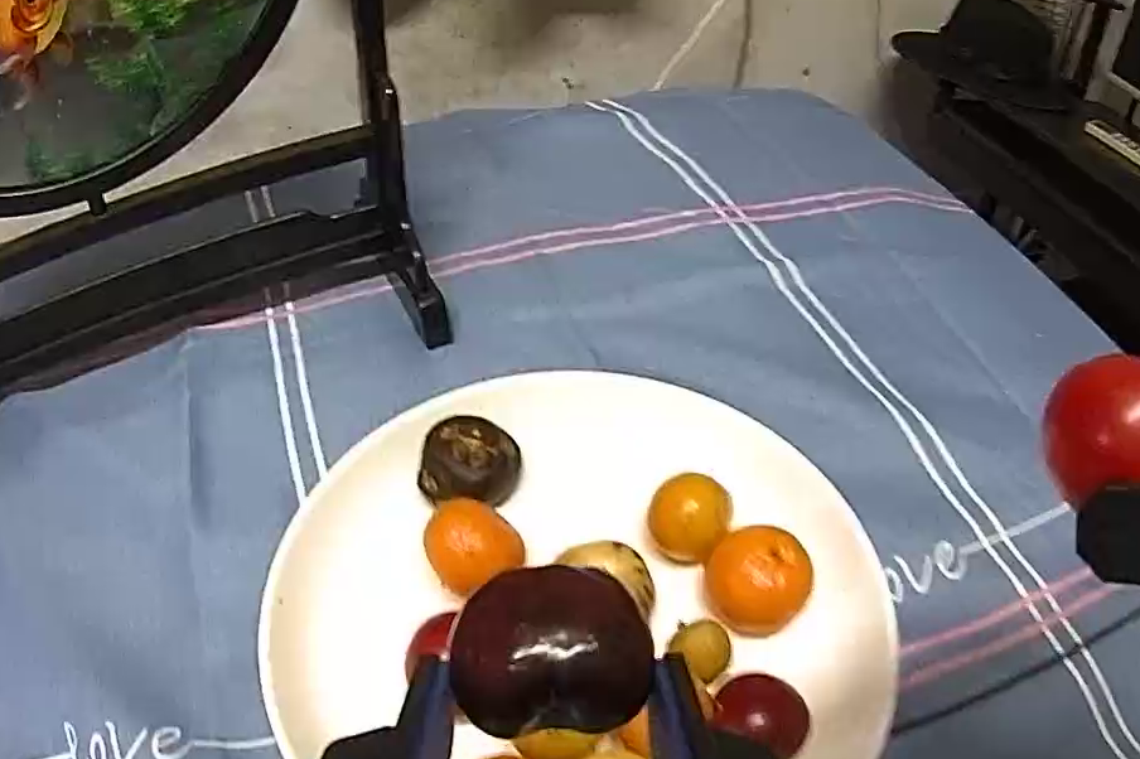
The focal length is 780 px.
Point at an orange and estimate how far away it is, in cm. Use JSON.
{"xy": [753, 578], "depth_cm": 29.8}
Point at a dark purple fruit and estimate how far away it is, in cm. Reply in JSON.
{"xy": [550, 646], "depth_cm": 11.2}
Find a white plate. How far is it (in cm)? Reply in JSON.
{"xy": [354, 583], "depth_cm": 32.4}
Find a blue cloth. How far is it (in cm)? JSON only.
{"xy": [18, 686], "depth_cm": 29.2}
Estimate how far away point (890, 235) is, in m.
0.502
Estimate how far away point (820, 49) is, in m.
1.134
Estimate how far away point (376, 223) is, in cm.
45.3
